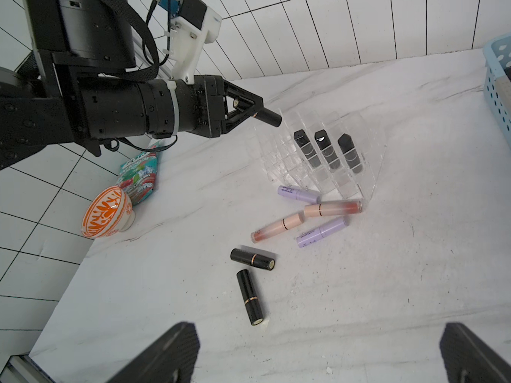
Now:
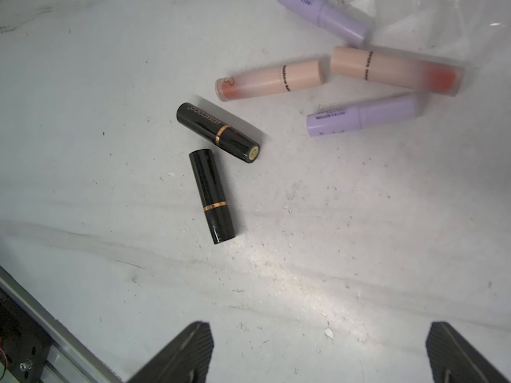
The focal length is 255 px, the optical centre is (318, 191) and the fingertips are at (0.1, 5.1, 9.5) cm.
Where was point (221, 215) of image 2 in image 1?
[254, 304]
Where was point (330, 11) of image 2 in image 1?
[301, 193]
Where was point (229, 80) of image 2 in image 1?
[257, 231]
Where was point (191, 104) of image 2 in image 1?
[237, 248]
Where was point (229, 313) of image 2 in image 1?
[262, 381]
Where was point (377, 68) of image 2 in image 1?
[324, 209]
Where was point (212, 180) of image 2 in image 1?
[249, 285]
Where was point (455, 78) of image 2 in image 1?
[359, 205]
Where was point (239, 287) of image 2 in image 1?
[267, 357]
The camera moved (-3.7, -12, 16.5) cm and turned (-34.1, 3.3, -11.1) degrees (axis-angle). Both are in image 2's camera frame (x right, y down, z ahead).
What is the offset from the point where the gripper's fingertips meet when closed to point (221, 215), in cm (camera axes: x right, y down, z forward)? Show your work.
Same point in image 1: (254, 304)
Lens distortion: small, but non-square pixels can throw off triangulation
Depth by eye ~ 22.0 cm
Right of the camera = (x - centre x) * depth / focal length = (221 - 318) * 22.0 / 255 = -8.4 cm
Down from the camera = (y - centre y) * depth / focal length = (215 - 191) * 22.0 / 255 = 2.1 cm
Offset = (right, down, depth) - fingertips = (-8.4, 2.1, 22.0) - (0.1, 5.1, 9.5) = (-8.5, -3.0, 12.5) cm
Would the fingertips close on that exact spot? no
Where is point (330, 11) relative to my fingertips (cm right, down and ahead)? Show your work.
Same point in image 1: (301, 193)
Lens distortion: small
With the camera's turn undone = (301, 193) rotated by (34.1, -3.3, 11.1) degrees = (298, 16)
Disparity in x = 298 - 330 = -32 px
Pixels from centre = 298 - 318 = -20 px
Depth = (focal length * move right - pixels from centre * move ahead) / disparity = (255 * (-3.7) - (-20) * 16.5) / (-32) = (-943.5 - (-330)) / (-32) = -613.5 / (-32) = 19.2 cm
Right of the camera ~ 0.9 cm
Down from the camera ~ -12.6 cm
Offset = (right, down, depth) - fingertips = (0.9, -12.6, 19.2) - (0.1, 5.1, 9.5) = (0.8, -17.7, 9.7) cm
Would the fingertips close on that exact spot? no
